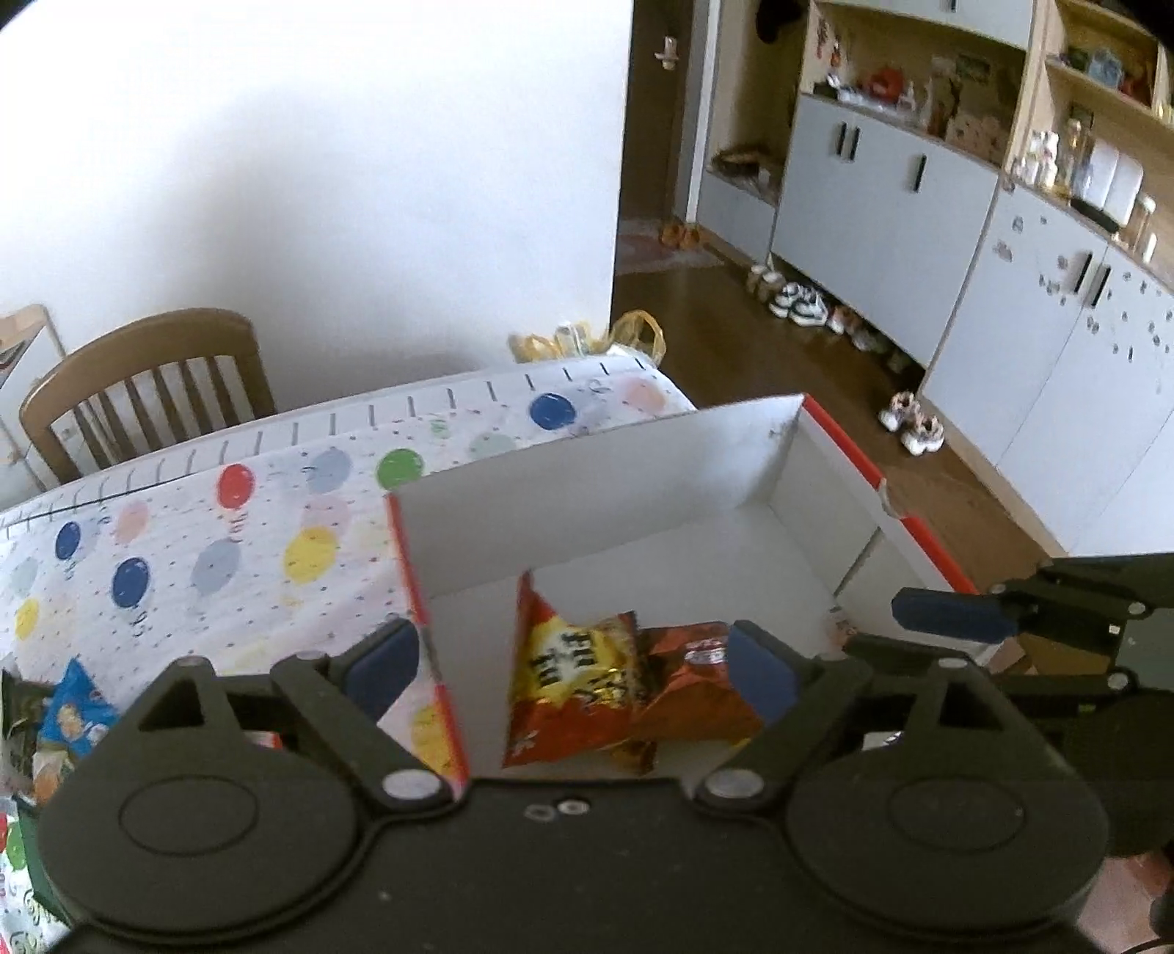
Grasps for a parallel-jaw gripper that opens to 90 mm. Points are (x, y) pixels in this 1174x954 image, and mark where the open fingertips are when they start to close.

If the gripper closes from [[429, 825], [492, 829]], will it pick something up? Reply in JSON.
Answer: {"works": false, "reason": "misses"}

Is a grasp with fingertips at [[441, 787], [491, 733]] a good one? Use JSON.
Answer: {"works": true}

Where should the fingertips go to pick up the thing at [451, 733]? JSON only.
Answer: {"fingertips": [[424, 730], [483, 713]]}

